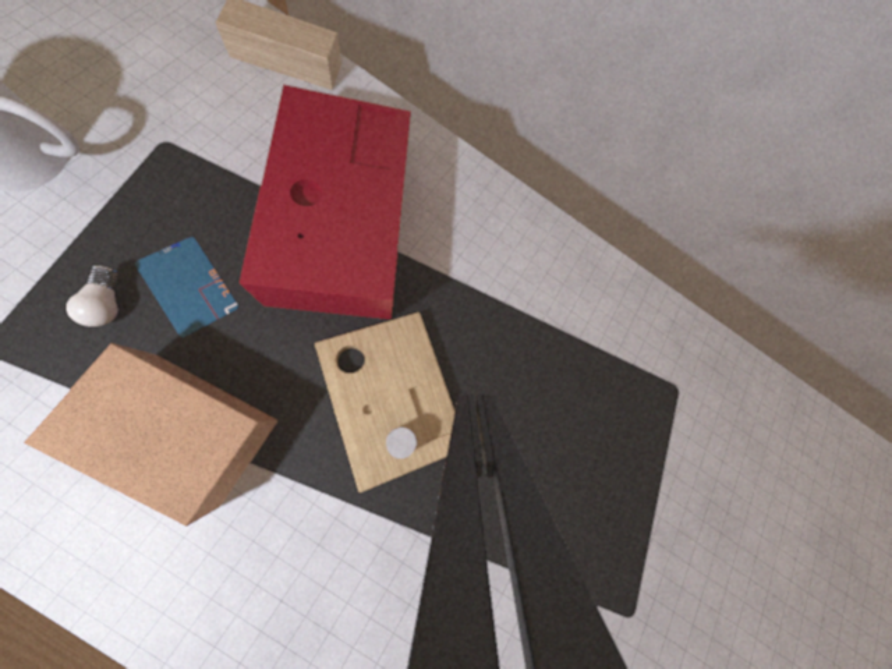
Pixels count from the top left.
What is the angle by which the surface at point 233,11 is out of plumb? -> Around 90°.
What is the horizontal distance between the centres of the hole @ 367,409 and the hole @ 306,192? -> Around 8 inches.
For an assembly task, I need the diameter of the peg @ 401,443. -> Around 1 inch.
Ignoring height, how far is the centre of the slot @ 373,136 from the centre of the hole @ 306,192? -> Around 3 inches.
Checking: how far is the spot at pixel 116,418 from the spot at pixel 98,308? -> Around 4 inches.
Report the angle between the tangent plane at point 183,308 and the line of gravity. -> Around 90°.
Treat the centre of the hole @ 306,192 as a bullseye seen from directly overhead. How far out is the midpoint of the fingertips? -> Around 8 inches.
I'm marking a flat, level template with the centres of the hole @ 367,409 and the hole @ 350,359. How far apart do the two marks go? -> Around 2 inches.
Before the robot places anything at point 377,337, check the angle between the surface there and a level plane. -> Around 0°.
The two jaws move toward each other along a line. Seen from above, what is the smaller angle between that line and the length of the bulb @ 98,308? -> Around 85°.
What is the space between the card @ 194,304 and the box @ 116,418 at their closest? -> Around 1 inch.
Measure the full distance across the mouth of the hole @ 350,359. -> Around 1 inch.
